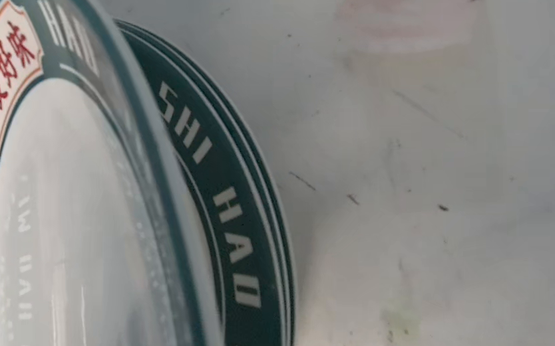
Taking depth into account, the surface at (309, 158) and the surface at (309, 254) are 1in apart.
The surface at (309, 254) appears at a camera distance of 6in.
The camera's distance to the surface at (442, 228) comes out to 5in.
Looking through the camera, the surface at (3, 340) is about 6in away.
When the surface at (247, 297) and the surface at (309, 158) are compared by distance to the camera, the closer is the surface at (247, 297).
The surface at (388, 225) is at a depth of 6in.
The actual distance between the surface at (481, 210) and the surface at (388, 225) is close to 1in.
The straight-line distance between the surface at (3, 340) and the surface at (442, 228) is 6in.
